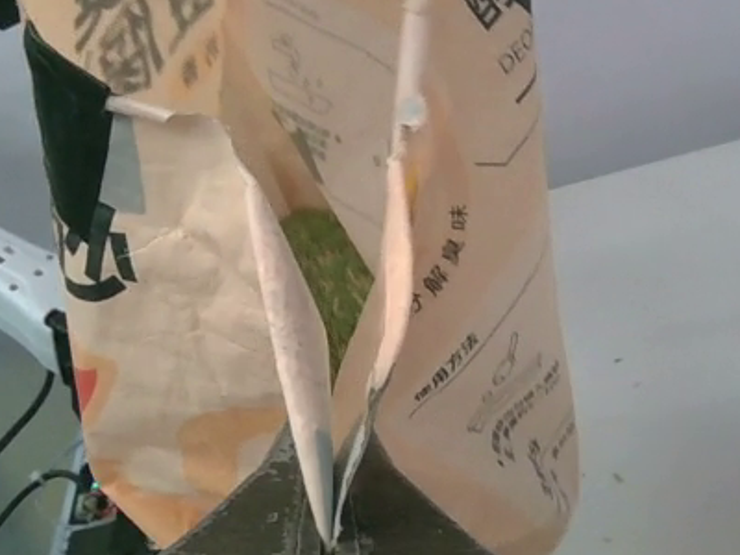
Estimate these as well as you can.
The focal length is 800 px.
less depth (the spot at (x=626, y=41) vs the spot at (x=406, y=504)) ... spot at (x=406, y=504)
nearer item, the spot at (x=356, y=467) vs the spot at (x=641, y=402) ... spot at (x=356, y=467)
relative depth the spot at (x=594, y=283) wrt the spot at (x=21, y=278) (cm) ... 14.2
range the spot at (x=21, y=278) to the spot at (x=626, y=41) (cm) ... 59.2
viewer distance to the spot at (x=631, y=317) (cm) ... 60.6
